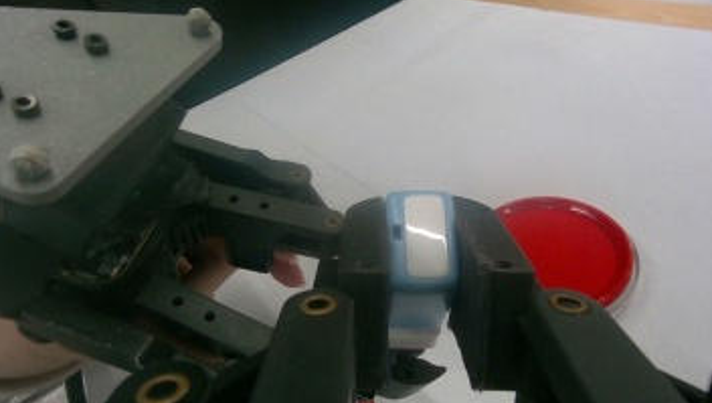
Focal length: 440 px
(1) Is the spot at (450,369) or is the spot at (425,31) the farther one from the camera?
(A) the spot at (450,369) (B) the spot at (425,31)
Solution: B
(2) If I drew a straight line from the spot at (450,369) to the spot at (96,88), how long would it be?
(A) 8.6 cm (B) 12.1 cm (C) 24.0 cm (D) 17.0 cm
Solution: D
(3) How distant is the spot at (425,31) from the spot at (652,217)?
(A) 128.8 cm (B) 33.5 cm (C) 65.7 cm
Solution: B
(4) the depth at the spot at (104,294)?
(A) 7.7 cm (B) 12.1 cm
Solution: B
